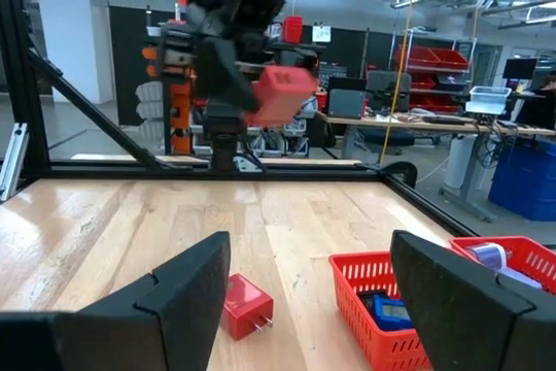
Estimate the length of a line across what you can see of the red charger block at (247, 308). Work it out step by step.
Actual size ~ 5.2 cm
Opposite edges: (242, 337), (253, 284)
Apparent size = sqrt((253 - 242)**2 + (337 - 284)**2) = 54 px
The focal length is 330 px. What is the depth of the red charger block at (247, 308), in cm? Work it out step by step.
Depth = focal length * actual size / apparent size = 330 * 5.2 / 54 = 31.8 cm
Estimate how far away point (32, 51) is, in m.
0.579
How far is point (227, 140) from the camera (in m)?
0.700
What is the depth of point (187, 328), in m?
0.070
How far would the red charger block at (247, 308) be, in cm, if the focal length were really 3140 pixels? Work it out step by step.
Depth = focal length * actual size / apparent size = 3140 * 5.2 / 54 = 302.4 cm
